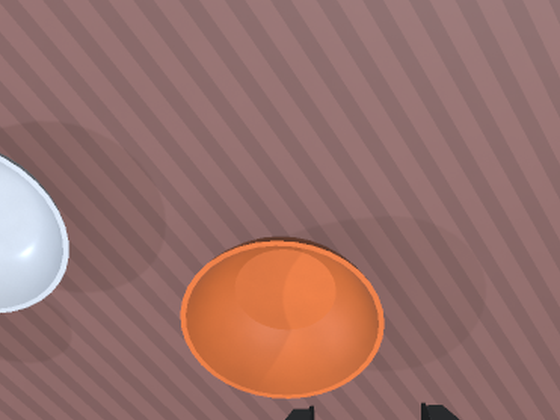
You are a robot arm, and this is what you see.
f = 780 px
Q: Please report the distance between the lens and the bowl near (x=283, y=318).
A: Maybe 467 mm.
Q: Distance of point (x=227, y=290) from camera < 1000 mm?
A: yes
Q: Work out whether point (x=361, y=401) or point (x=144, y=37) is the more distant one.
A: It's point (x=361, y=401).
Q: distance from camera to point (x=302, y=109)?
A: 400 mm or so.
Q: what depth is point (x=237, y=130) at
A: About 409 mm.
